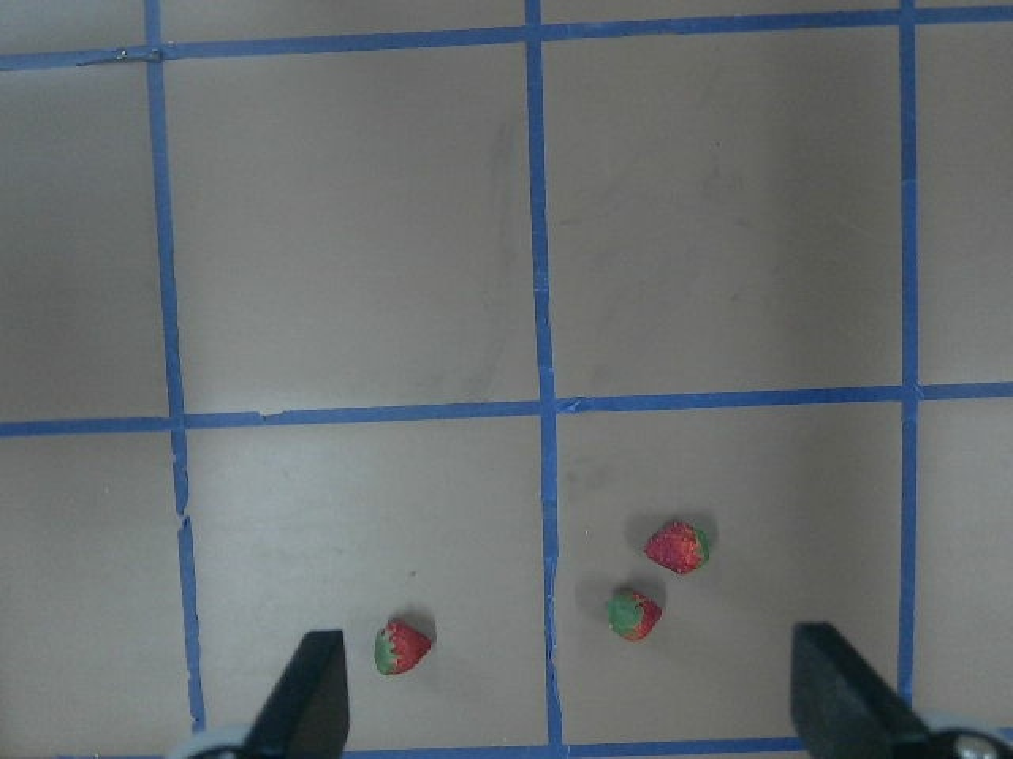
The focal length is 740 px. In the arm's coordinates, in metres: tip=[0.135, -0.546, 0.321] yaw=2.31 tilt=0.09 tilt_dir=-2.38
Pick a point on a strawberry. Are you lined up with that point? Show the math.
Strawberry: at (399, 649)
Going straight down, the gripper lands at: (534, 461)
Gap right in the image: about -0.089 m
Gap up in the image: about -0.117 m
Image right, in the arm's axes = (cos(yaw), sin(yaw)) = (cos(2.31), sin(2.31)) = (-0.674, 0.739)
Image up, in the arm's axes = (-sin(yaw), cos(yaw)) = (-0.739, -0.674)
Move = gap right * image right + gap up * image up = -0.089 * (-0.674, 0.739) + (-0.117) * (-0.739, -0.674) = (0.146, 0.013) m
New position = tip + move = (0.135, -0.546) + (0.146, 0.013) = (0.281, -0.533) m
Distance to move = sqrt(0.146^2 + 0.013^2) = 0.147 m
Lined up (within 0.02 m)? 0.147 >= 0.02, so no
